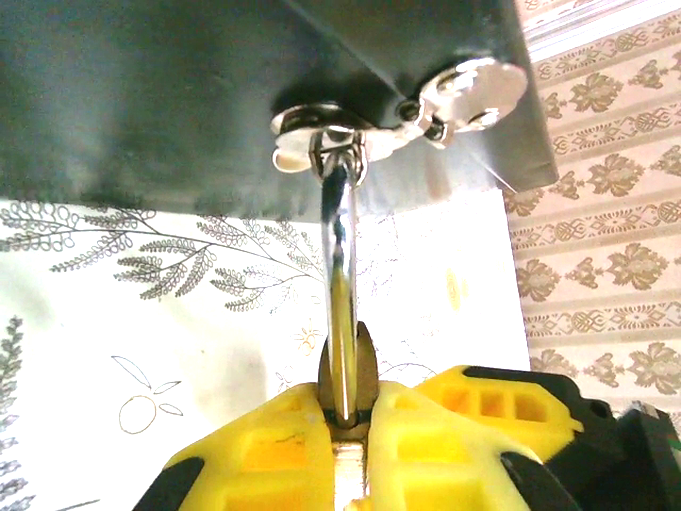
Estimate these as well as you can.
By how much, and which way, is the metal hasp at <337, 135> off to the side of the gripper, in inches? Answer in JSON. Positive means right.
{"right_in": -0.1}
